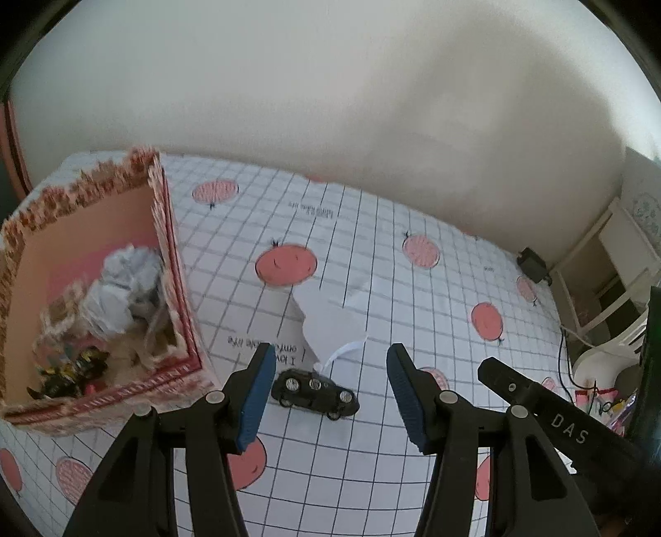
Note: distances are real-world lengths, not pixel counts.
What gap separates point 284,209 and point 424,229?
225mm

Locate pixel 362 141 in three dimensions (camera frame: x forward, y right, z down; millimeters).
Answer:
(377, 59, -237)

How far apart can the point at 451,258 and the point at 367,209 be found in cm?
15.3

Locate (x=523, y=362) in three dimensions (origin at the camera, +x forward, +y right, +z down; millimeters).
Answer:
(276, 286, 117)

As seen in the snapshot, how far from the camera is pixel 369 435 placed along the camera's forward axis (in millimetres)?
195

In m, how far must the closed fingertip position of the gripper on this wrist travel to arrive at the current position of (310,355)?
0.11

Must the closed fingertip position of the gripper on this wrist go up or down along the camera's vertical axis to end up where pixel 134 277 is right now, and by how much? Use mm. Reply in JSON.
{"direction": "up", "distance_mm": 38}

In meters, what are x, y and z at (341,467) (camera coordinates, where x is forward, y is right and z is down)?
(0.173, 0.012, 0.157)

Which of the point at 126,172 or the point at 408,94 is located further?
the point at 408,94

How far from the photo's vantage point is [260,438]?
175 mm

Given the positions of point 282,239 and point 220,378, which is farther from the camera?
point 282,239

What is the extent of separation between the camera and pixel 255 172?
1.242 feet

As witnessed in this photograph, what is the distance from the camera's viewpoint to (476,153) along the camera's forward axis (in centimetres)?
32.8

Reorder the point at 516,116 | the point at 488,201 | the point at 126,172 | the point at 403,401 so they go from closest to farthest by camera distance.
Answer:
the point at 403,401 → the point at 126,172 → the point at 516,116 → the point at 488,201

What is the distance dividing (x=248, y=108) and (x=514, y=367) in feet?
1.98

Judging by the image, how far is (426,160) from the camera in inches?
14.57

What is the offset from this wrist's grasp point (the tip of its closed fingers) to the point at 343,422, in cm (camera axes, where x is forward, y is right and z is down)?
(6.7, 1.4, 8.8)

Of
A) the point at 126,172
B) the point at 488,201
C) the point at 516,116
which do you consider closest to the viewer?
the point at 126,172

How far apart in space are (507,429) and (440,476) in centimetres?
3.1

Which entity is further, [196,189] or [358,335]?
[196,189]

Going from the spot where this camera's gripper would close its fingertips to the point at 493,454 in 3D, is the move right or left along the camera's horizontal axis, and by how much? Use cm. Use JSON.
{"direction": "right", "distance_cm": 5.4}

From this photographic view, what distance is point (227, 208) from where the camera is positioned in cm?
31.8

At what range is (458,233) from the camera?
1.339 feet

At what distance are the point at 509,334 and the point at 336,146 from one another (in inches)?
16.38

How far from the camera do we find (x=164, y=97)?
35.6 centimetres

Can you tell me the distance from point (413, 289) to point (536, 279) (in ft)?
1.11

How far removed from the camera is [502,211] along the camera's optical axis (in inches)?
15.10
